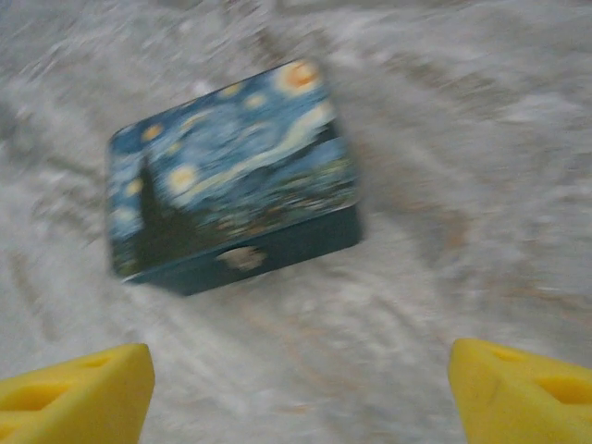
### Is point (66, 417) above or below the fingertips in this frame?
Below.

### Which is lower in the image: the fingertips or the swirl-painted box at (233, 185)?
The fingertips.

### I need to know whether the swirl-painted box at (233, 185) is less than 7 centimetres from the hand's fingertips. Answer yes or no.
No.

